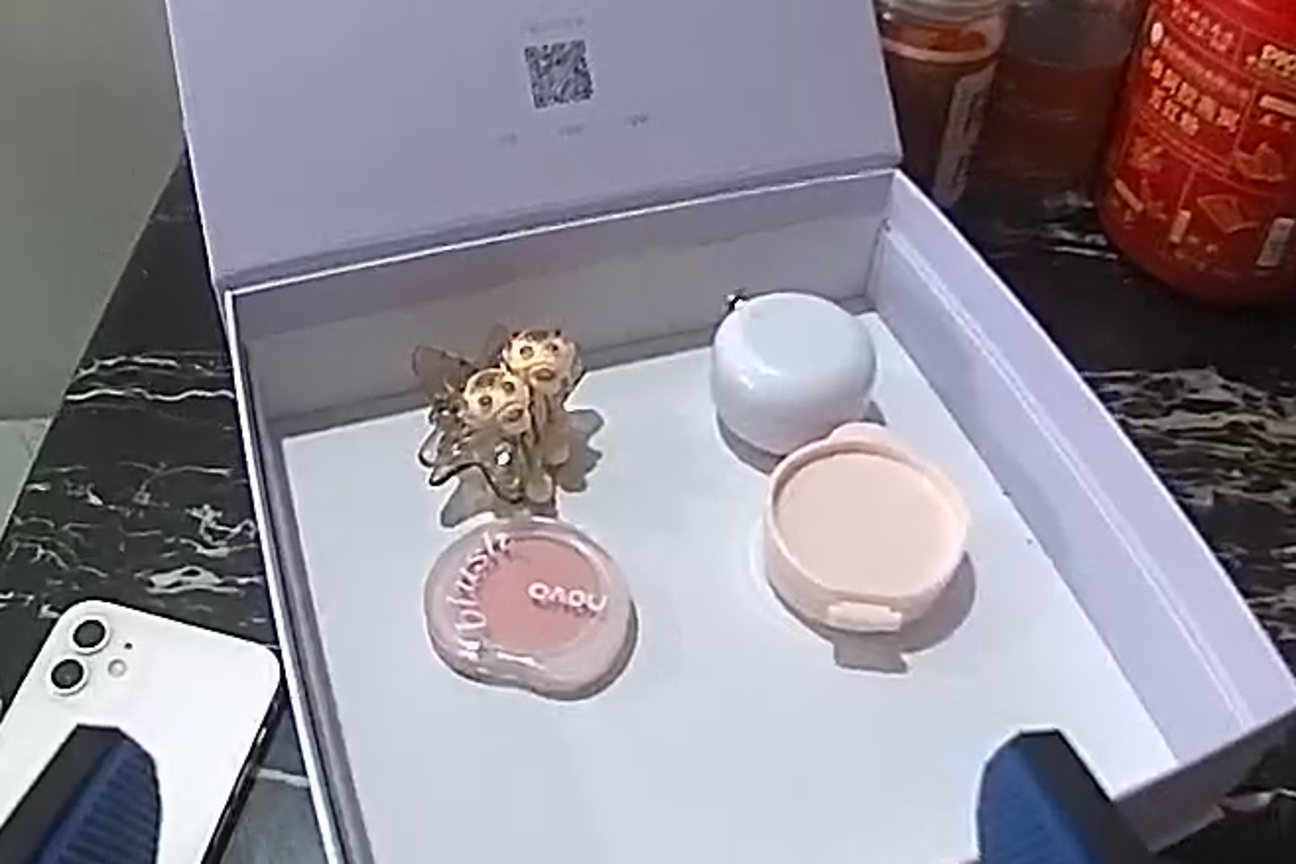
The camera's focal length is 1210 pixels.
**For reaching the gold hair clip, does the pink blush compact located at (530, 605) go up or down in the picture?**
up

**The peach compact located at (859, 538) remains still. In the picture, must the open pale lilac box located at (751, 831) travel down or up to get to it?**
up

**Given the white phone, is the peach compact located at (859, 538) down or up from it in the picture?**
up

